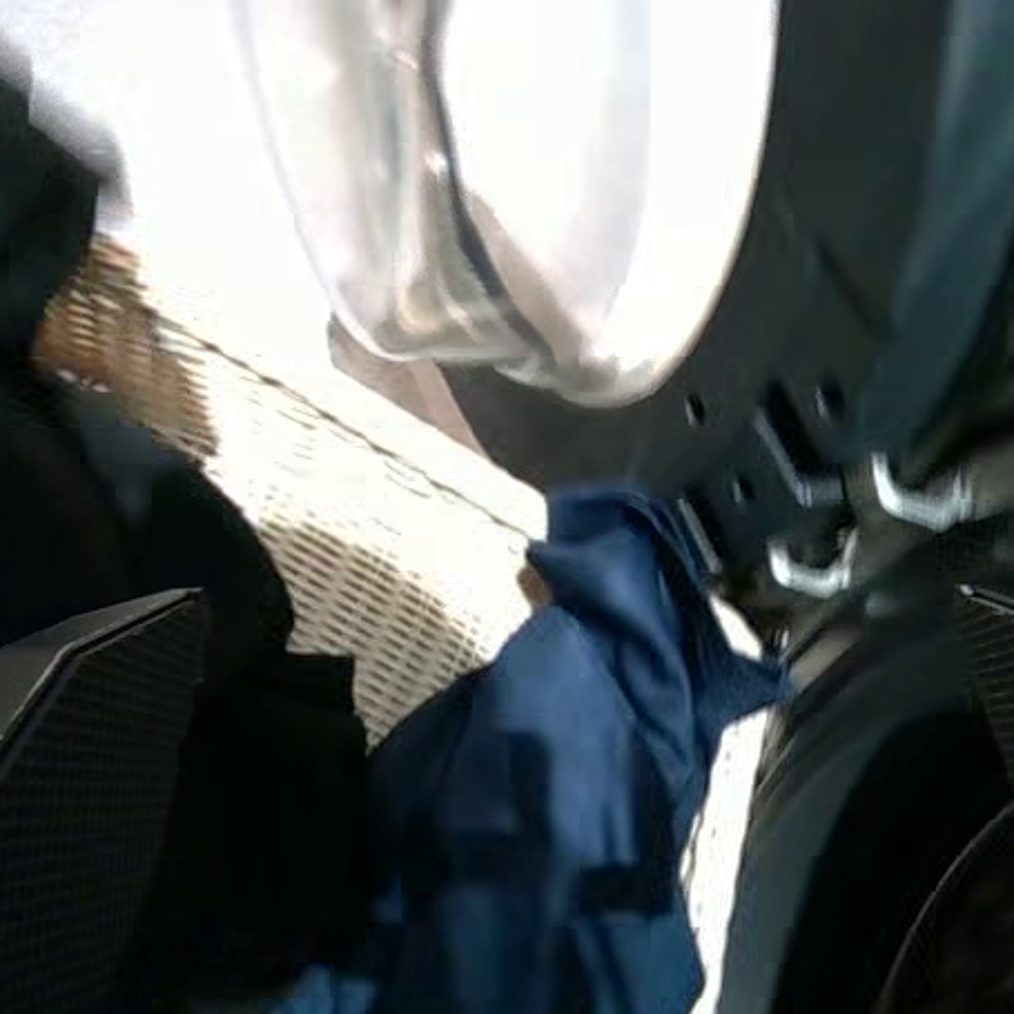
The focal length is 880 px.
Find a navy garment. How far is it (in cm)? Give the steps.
Position in the image: (535, 801)
Edges: (379, 750), (678, 883)
Size in the image = √((678 - 379)² + (883 - 750)²) = 327 px
True size ≈ 10.4 cm
Distance = focal length · true size / size in the image = 880 · 10.4 / 327 = 28.0 cm
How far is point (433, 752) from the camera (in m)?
0.28
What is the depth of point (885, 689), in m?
0.21
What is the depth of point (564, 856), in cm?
26.5
